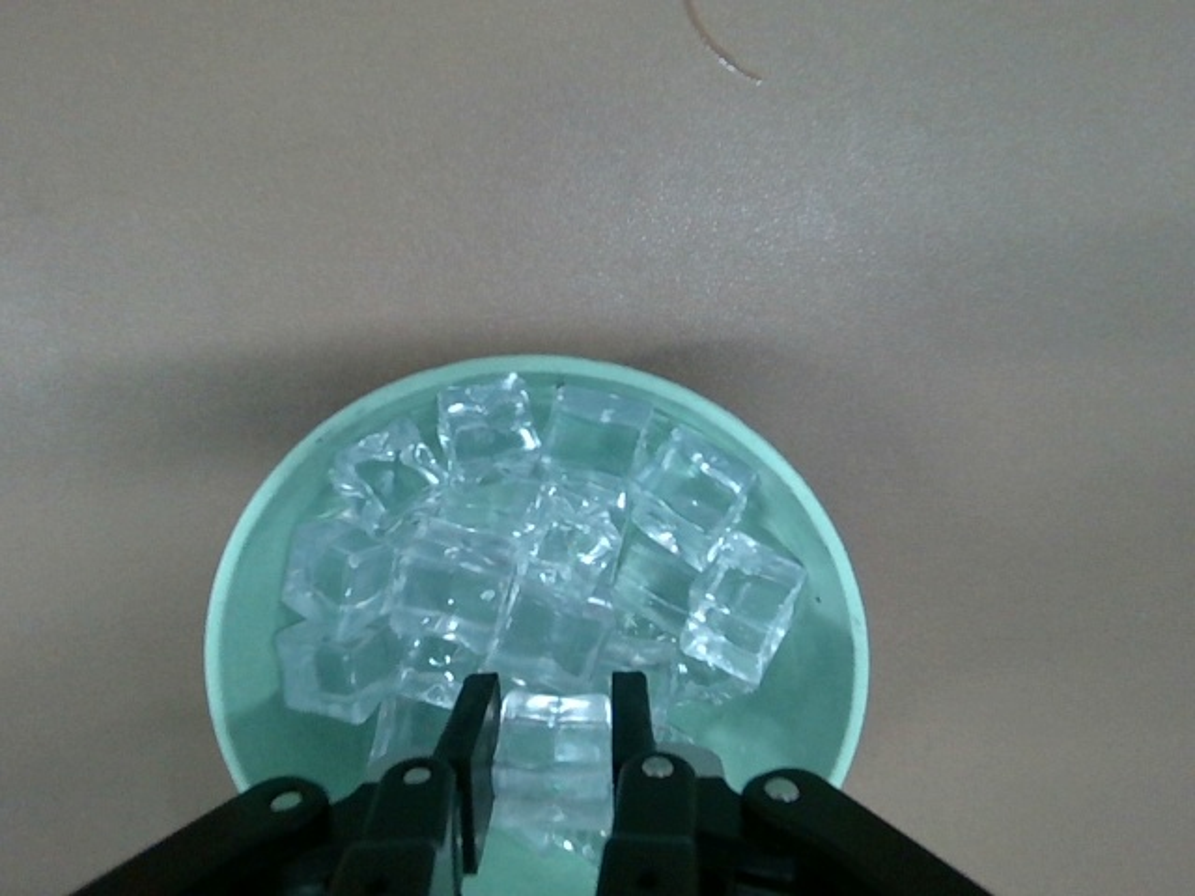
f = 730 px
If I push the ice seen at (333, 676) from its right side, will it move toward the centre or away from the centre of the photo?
away from the centre
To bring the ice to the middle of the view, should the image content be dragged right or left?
right
